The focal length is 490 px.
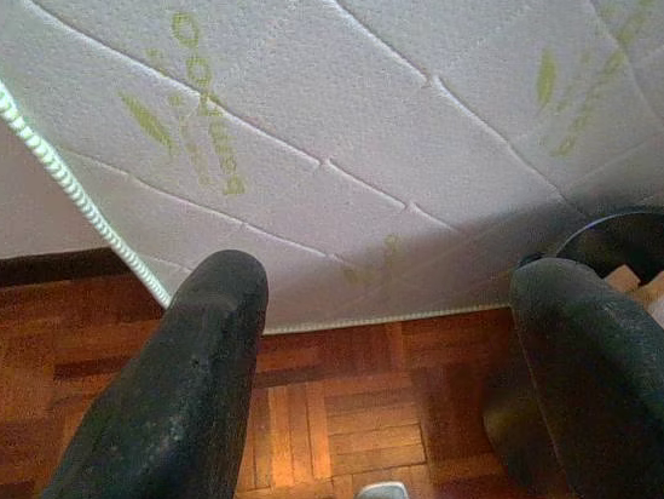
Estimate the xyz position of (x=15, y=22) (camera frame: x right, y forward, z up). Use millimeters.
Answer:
(-183, 292, 131)

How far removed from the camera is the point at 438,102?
0.377 meters

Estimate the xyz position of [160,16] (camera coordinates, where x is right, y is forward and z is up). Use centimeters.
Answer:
(-10.2, 29.6, 13.8)

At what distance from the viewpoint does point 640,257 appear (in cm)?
53.8

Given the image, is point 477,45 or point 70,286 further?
point 70,286

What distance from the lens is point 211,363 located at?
0.065m

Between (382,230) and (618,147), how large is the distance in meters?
0.242

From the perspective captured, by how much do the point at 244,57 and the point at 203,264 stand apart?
0.875ft

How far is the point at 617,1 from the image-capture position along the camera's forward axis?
0.316m

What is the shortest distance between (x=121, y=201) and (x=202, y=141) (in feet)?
0.362

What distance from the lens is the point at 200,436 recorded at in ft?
0.198

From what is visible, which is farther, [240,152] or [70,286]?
[70,286]

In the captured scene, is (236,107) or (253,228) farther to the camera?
(253,228)

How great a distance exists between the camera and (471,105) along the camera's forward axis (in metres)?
0.384

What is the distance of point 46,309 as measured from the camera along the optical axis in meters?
0.783

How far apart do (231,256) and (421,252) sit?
1.627ft

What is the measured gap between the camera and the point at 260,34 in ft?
1.024

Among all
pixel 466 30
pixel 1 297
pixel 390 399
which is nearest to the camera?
pixel 466 30

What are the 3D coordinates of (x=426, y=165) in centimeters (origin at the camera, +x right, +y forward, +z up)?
(8.4, 44.1, 7.5)

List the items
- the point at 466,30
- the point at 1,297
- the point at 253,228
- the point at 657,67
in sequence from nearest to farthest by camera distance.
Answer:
1. the point at 466,30
2. the point at 657,67
3. the point at 253,228
4. the point at 1,297

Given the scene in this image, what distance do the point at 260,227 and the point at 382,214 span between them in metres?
0.124

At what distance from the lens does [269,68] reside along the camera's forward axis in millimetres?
335

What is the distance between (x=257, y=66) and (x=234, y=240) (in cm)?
22.1
